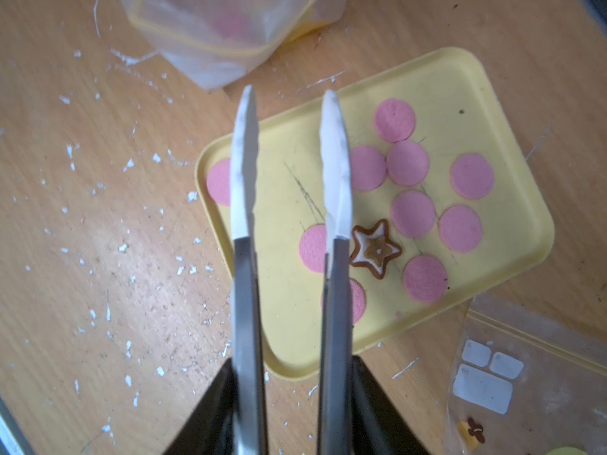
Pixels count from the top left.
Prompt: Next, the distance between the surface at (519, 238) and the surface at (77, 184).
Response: The distance is about 0.437 m.

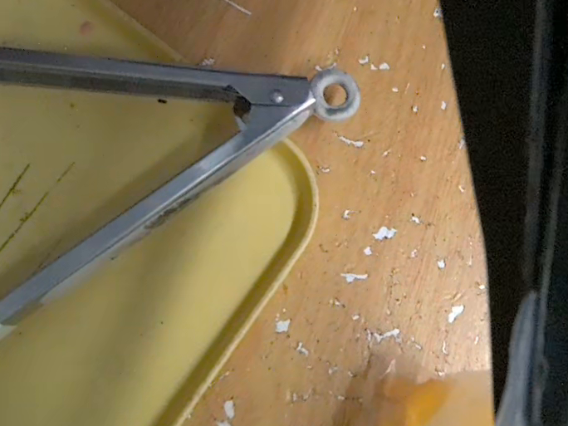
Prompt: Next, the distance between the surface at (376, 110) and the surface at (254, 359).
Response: The distance is about 0.125 m.

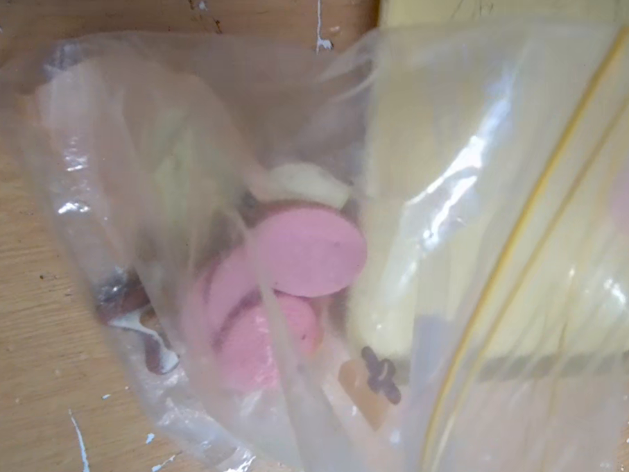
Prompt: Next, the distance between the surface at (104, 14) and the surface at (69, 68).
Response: The distance is about 0.020 m.

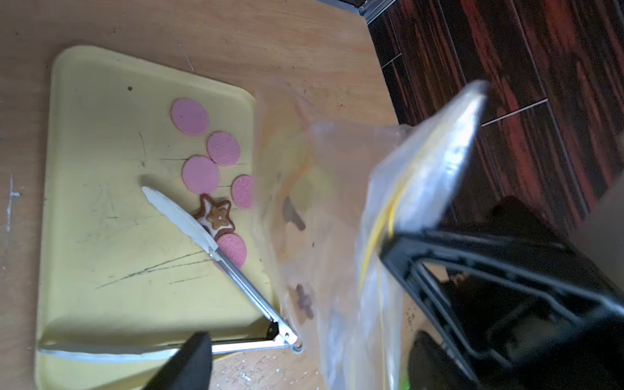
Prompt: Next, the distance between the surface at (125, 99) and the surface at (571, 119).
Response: The distance is about 0.669 m.

